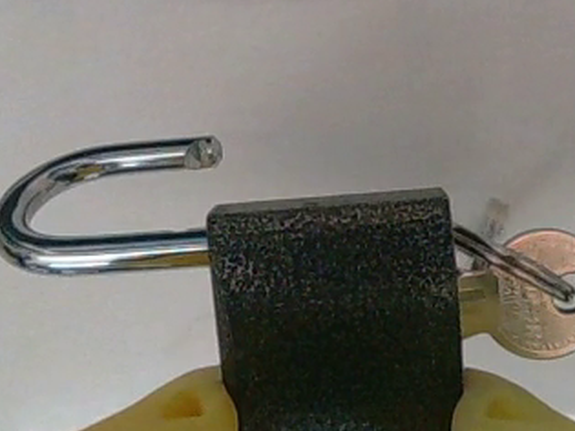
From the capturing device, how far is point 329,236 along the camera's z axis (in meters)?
0.082

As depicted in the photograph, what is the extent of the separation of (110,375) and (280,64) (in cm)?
7.7

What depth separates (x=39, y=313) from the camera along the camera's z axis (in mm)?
160

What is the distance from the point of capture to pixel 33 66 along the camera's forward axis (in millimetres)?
148

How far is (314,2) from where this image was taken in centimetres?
13.6

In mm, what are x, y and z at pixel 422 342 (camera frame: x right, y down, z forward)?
(15, 14, 80)

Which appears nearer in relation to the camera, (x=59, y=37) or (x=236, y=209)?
(x=236, y=209)

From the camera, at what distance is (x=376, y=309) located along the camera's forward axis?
0.264ft

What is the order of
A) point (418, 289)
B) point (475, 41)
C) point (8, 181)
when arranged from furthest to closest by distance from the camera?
point (8, 181)
point (475, 41)
point (418, 289)

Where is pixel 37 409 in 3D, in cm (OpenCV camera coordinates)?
(-5.5, 4.3, 16.5)

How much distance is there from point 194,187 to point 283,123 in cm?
2.3

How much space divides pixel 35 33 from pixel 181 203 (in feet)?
0.149

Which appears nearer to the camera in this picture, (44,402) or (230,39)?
(230,39)

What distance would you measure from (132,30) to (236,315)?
0.265 feet

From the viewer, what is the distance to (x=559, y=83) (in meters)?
0.132

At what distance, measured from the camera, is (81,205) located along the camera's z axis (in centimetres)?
15.2

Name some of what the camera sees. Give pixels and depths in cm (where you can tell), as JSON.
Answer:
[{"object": "key", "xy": [557, 294]}, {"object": "padlock", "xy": [336, 315], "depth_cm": 8.1}]

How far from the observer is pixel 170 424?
0.081 m
